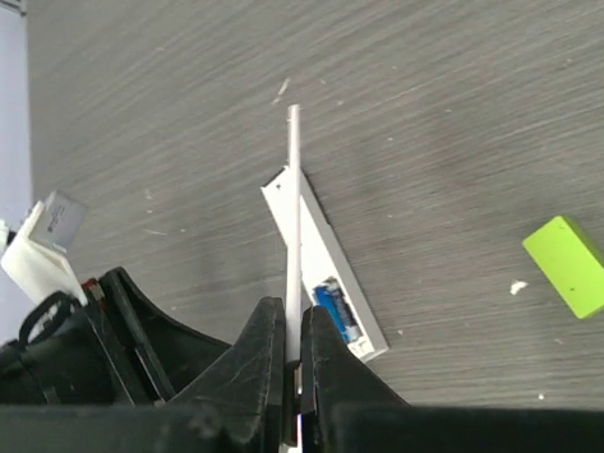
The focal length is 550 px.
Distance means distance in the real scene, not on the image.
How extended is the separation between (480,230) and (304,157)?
15.3 centimetres

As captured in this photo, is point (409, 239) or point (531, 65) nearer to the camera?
point (531, 65)

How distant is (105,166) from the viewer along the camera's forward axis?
61.0cm

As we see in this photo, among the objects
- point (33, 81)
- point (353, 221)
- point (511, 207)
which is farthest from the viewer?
point (33, 81)

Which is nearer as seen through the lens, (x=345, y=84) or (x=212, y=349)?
(x=212, y=349)

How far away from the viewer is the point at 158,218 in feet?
1.775

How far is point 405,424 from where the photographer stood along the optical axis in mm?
33

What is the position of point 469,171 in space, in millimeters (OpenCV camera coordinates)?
(105, -34, 346)

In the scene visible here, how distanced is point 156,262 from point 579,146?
0.384m

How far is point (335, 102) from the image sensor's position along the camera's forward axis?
0.417 m

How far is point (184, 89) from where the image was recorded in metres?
0.532

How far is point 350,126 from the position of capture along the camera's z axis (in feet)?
1.331

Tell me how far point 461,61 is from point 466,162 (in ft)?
0.214

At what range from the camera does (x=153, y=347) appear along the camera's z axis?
0.346 meters

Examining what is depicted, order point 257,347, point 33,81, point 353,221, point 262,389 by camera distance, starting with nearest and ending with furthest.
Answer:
point 262,389, point 257,347, point 353,221, point 33,81

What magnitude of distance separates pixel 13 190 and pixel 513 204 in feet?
2.288

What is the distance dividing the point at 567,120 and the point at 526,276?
3.57 inches

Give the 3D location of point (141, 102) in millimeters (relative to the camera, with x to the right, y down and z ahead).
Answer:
(-165, -127, 575)

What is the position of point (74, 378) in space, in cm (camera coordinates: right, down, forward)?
(-12.9, 8.7, 31.0)

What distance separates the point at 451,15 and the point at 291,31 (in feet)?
0.452

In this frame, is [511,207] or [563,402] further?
[511,207]

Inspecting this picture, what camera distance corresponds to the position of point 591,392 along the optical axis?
0.289 meters

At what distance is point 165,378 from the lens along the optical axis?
13.25 inches
